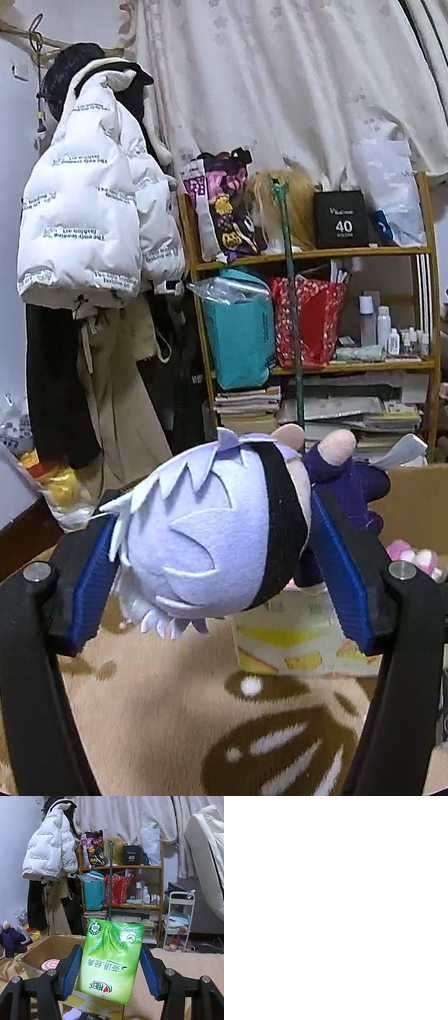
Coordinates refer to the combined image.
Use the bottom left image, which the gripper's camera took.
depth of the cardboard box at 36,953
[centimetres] 28.1
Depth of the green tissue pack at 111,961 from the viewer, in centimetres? 10.0
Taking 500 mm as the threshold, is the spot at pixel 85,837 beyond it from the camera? Yes
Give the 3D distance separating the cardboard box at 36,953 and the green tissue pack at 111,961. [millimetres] 277
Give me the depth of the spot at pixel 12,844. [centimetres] 86.4
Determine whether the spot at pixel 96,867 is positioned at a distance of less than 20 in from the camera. No
